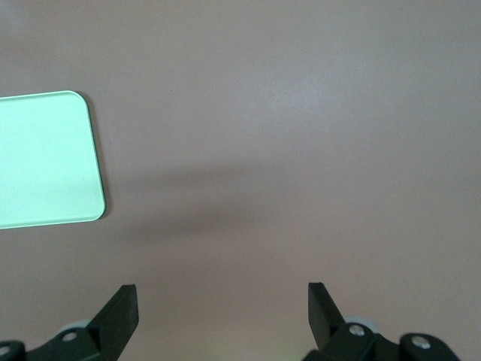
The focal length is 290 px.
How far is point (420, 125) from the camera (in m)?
0.564
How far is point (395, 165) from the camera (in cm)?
57.9
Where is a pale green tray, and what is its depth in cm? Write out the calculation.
Pixel: (50, 183)
Edge pixels: (41, 94), (53, 223)
Size in the image = √((53 − 41)² + (223 − 94)²) = 130 px
Physical size ≈ 26.6 cm
Depth = focal length × physical size ÷ size in the image = 290 × 26.6 ÷ 130 = 59.3 cm
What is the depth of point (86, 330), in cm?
10.5
